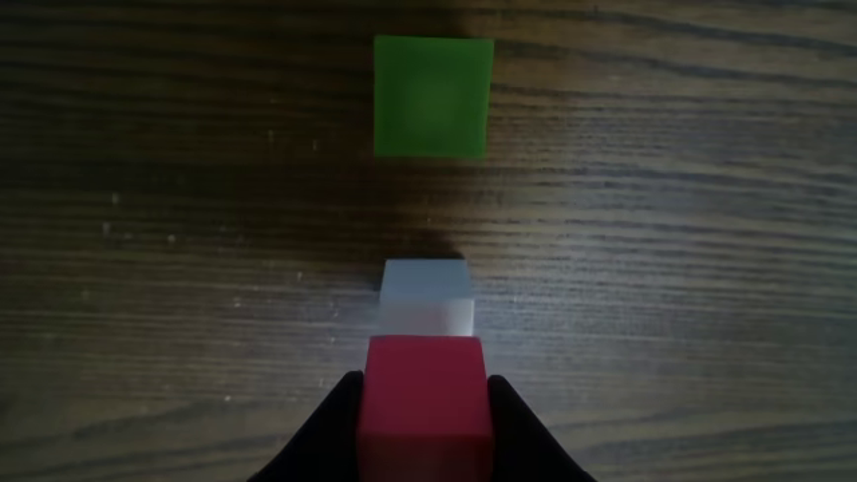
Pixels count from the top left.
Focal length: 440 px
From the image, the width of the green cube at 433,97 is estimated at 2.6cm.
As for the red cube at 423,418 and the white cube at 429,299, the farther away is the white cube.
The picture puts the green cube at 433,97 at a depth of 9.7cm.
